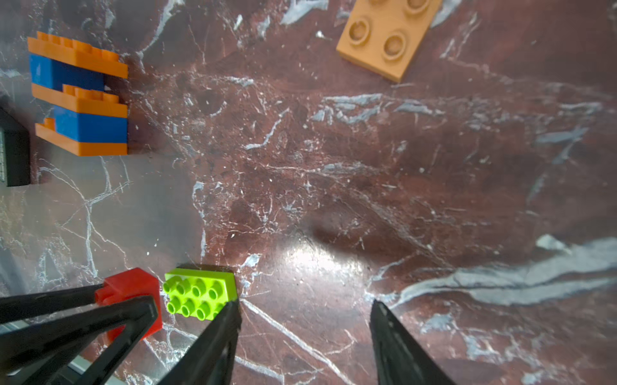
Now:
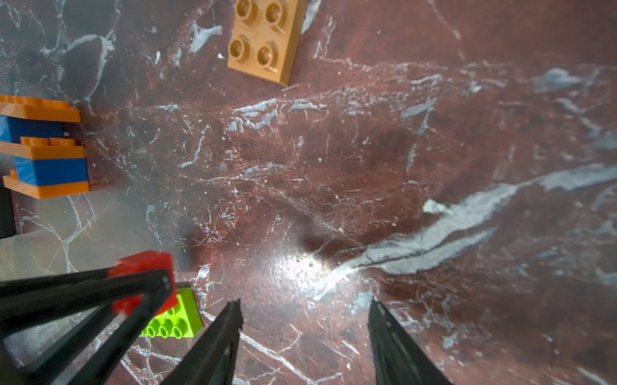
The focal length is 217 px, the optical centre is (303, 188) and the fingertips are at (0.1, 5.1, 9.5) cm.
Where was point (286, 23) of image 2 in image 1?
[426, 12]
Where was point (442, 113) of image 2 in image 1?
[591, 147]
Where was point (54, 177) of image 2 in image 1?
[95, 134]
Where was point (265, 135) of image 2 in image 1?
[359, 132]
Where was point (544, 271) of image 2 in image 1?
out of view
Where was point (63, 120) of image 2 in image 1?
[110, 73]
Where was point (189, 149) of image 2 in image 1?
[259, 130]
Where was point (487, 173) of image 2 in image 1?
out of view
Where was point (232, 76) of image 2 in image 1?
[331, 60]
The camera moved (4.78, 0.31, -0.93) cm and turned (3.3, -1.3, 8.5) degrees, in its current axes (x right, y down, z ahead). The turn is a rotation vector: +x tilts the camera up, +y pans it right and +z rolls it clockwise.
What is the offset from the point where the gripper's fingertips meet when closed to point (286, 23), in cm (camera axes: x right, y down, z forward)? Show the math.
Match in image 1: (426, 12)
Lens distortion: small
With the camera's turn undone = (426, 12) rotated by (-3.3, 1.3, -8.5) degrees = (401, 14)
Shift in x = 401 - 286 = 115 px
Pixels from centre = 401 - 303 = 98 px
Depth = (focal length · move right - pixels from centre · move ahead) / shift = (217 · 4.78 - 98 · (-0.93)) / 115 = (1037.26 - (-91.14)) / 115 = 1128.4 / 115 = 9.8 cm
Right of the camera ≈ -0.8 cm
Down from the camera ≈ -7.0 cm
Offset = (right, down, depth) - fingertips = (-0.8, -7.0, 9.8) - (0.1, 5.1, 9.5) = (-0.9, -12.1, 0.3) cm
Between the fingers? no
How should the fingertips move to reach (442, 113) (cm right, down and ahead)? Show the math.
Match in image 1: (591, 147)
Lens distortion: small
With the camera's turn undone = (591, 147) rotated by (-3.3, 1.3, -8.5) degrees = (592, 116)
Shift in x = 592 - 442 = 150 px
Pixels from centre = 592 - 303 = 289 px
Depth = (focal length · move right - pixels from centre · move ahead) / shift = (217 · 4.78 - 289 · (-0.93)) / 150 = (1037.26 - (-268.77)) / 150 = 1306.03 / 150 = 8.7 cm
Right of the camera ≈ 5.6 cm
Down from the camera ≈ -2.8 cm
Offset = (right, down, depth) - fingertips = (5.6, -2.8, 8.7) - (0.1, 5.1, 9.5) = (5.5, -7.9, -0.8) cm
Between the fingers? no
